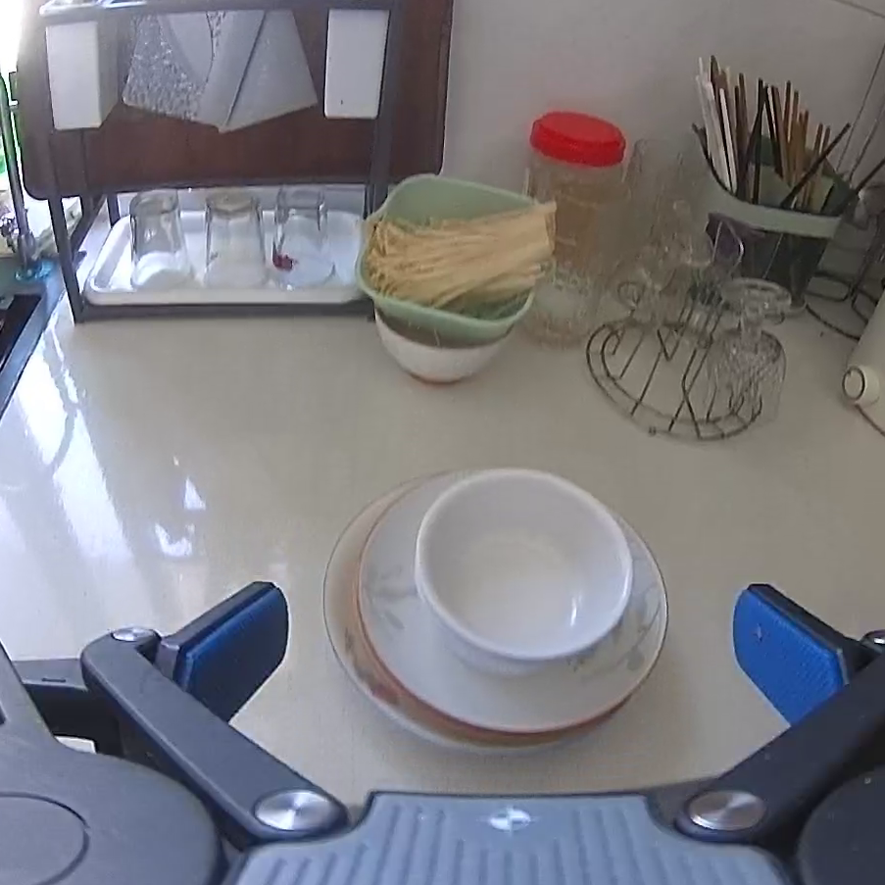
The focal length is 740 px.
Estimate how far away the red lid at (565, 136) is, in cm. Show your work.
Physical size ≈ 9.0 cm
Endpoints: (531, 131), (625, 146)
Apparent size = √((625 − 531)² + (146 − 131)²) = 95 px
Depth = focal length × physical size ÷ apparent size = 740 × 9.0 ÷ 95 = 70.1 cm
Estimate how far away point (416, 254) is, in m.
0.546
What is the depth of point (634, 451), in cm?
59.7
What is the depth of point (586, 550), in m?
0.430
